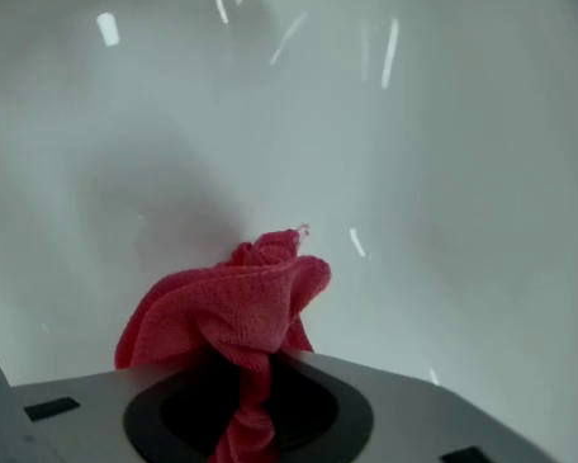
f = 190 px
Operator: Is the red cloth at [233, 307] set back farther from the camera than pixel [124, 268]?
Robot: No.
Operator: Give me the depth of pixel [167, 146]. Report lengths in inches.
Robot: 5.2
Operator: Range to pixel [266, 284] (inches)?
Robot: 3.2
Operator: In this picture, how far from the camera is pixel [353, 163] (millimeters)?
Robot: 172
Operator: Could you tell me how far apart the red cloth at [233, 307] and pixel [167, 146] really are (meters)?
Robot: 0.140
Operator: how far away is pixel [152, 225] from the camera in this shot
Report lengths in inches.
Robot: 5.3
